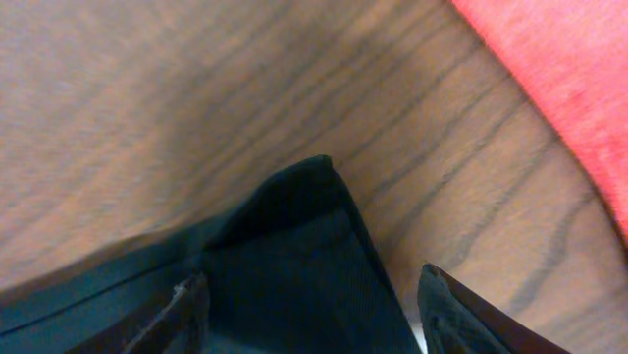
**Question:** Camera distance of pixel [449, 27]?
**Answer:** Roughly 10.4 centimetres.

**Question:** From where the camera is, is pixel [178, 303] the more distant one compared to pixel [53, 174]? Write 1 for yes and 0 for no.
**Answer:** 0

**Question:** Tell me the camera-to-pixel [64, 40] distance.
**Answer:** That's 11.0 centimetres.

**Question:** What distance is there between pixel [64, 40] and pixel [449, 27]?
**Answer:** I get 13.2 centimetres.

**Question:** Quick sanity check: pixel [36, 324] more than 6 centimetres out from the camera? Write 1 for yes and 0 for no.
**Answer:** 1

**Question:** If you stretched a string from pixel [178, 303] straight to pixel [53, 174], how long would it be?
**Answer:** About 7.4 centimetres, straight-line.

